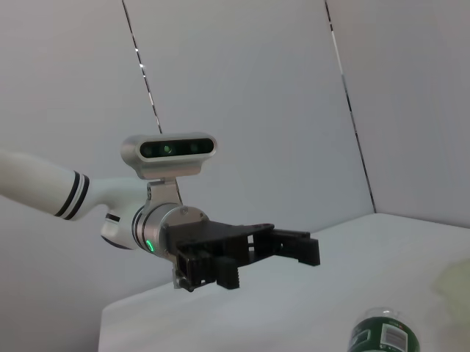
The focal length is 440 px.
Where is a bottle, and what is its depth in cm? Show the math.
Pixel: (382, 329)
Opposite edges: (353, 329), (415, 329)
Size in pixels = 415 − 353 = 62 px
Actual size ≈ 5.2 cm
Depth = focal length × actual size / size in pixels = 440 × 5.2 / 62 = 36.9 cm
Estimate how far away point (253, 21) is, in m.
0.888
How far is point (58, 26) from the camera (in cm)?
79.5
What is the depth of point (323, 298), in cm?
59.9
